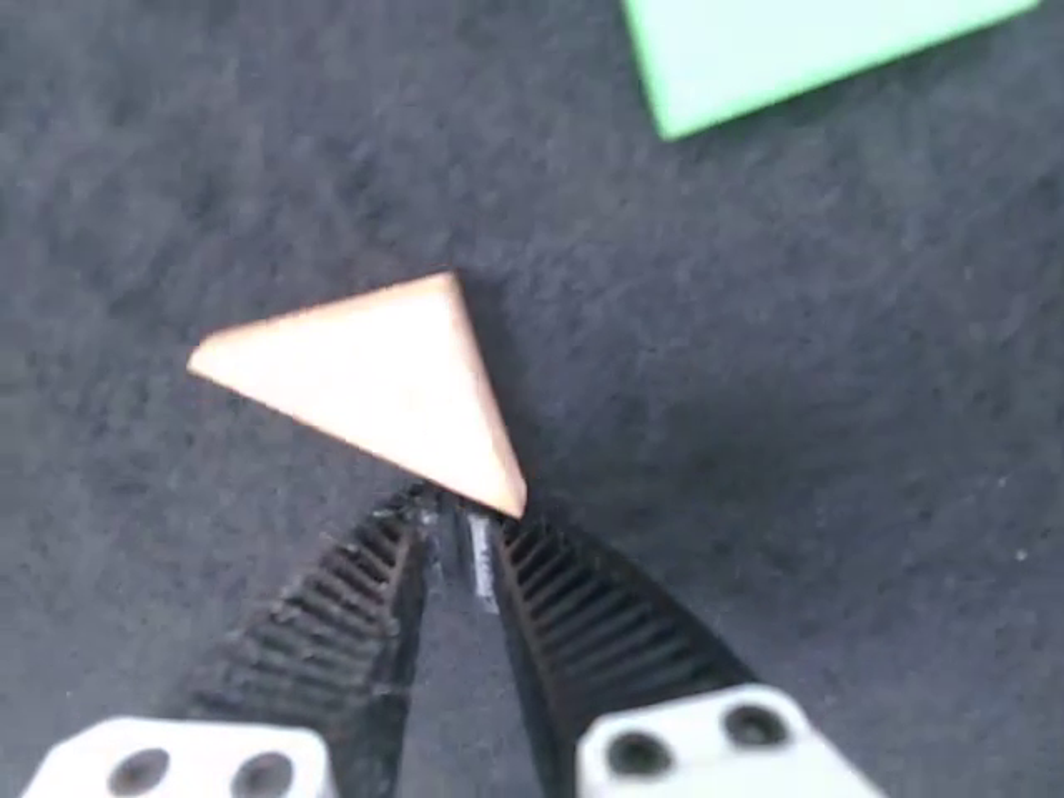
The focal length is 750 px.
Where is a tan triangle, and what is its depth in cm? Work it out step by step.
Location: (374, 383)
Endpoints: (352, 444), (428, 276)
Apparent span = sqrt((428 - 352)^2 + (444 - 276)^2) = 184 px
Real span: about 2.4 cm
Depth = focal length * real span / apparent span = 750 * 2.4 / 184 = 9.8 cm
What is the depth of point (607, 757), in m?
0.073
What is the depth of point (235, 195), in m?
0.091
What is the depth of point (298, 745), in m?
0.073
